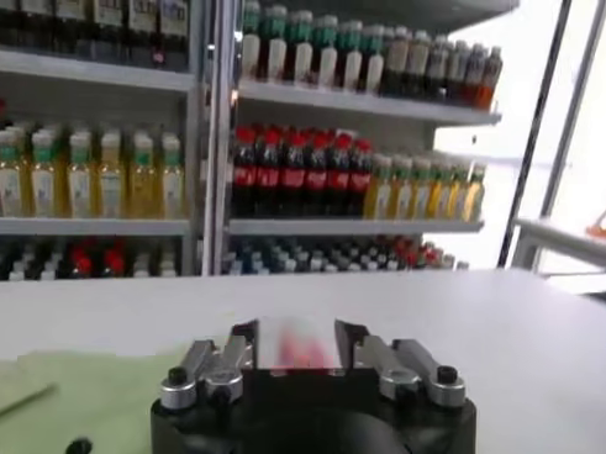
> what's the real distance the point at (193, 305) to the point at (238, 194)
65.9 centimeters
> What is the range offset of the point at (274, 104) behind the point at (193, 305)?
93.1 centimeters
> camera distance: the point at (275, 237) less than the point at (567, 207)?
yes
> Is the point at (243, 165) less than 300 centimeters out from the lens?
yes
